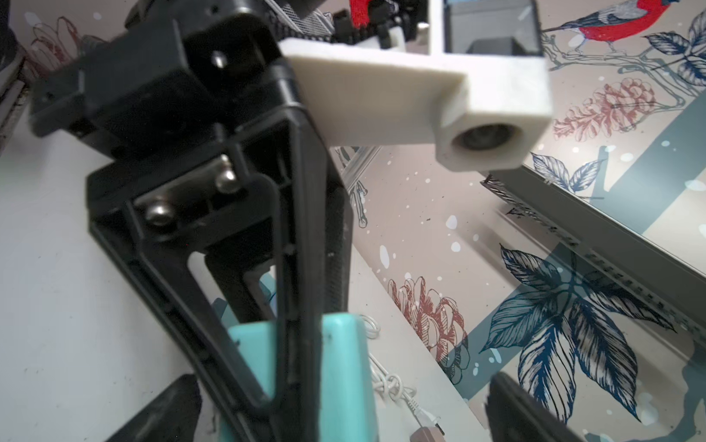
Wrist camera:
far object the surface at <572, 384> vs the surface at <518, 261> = the surface at <518, 261>
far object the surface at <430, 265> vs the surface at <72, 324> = the surface at <430, 265>
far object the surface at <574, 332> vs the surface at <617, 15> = the surface at <617, 15>
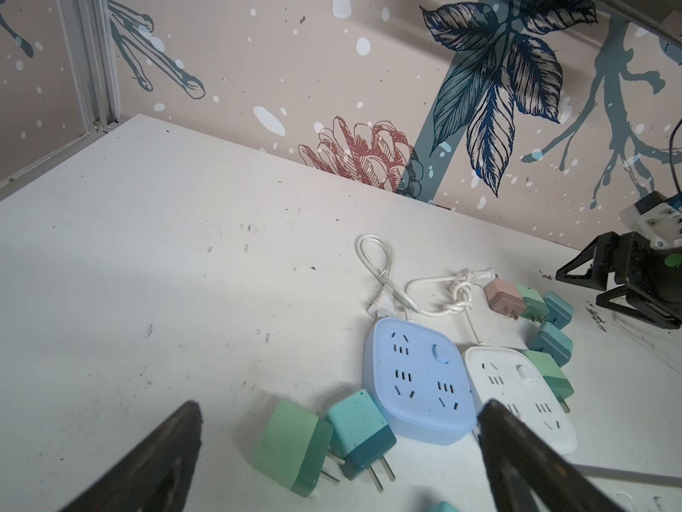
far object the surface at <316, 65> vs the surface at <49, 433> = the surface at <316, 65>
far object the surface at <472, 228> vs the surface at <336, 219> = the surface at <472, 228>
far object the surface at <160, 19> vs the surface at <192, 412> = the surface at <160, 19>
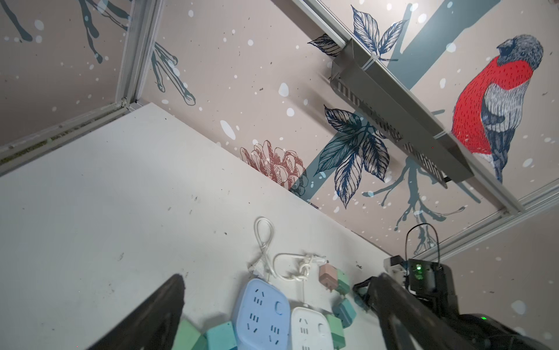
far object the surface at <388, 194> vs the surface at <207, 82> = the surface at <388, 194>
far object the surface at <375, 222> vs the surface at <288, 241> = the surface at <375, 222>
